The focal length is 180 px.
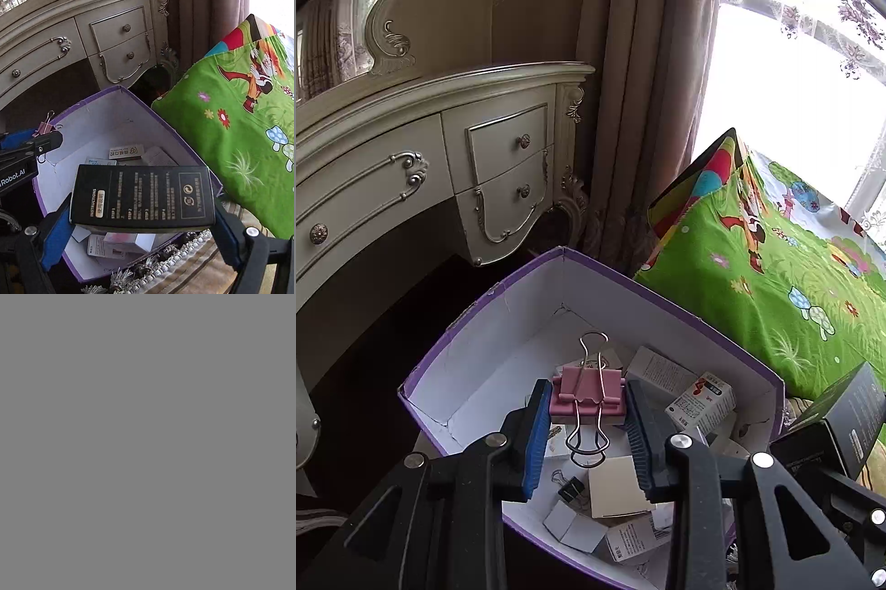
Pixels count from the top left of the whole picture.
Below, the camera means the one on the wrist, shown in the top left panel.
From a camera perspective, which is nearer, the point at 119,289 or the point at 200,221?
the point at 200,221

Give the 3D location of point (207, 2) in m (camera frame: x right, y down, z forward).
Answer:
(0.213, -0.496, 0.438)

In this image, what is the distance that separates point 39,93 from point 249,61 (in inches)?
40.40

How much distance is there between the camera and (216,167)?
0.25m

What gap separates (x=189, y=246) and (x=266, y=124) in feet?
0.85

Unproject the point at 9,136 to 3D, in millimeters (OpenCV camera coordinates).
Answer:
(-150, -11, 152)

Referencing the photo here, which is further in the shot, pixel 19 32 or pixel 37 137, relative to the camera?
pixel 19 32

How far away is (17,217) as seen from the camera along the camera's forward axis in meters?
0.80

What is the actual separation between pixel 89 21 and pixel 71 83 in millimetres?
629

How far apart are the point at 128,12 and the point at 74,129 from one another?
0.41m

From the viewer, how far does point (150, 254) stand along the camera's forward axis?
0.628ft

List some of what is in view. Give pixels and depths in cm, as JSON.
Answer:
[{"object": "black carton", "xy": [143, 195], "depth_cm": 9.6}, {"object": "fringed striped cloth", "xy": [169, 279], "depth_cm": 13.2}, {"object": "purple box", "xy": [169, 128], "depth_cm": 29.3}]

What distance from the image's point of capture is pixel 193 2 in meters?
0.46

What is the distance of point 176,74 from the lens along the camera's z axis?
2.469 ft

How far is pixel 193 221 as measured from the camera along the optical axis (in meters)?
0.09

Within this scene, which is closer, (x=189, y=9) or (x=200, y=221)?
(x=200, y=221)

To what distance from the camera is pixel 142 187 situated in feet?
0.32

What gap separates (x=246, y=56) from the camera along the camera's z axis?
331mm
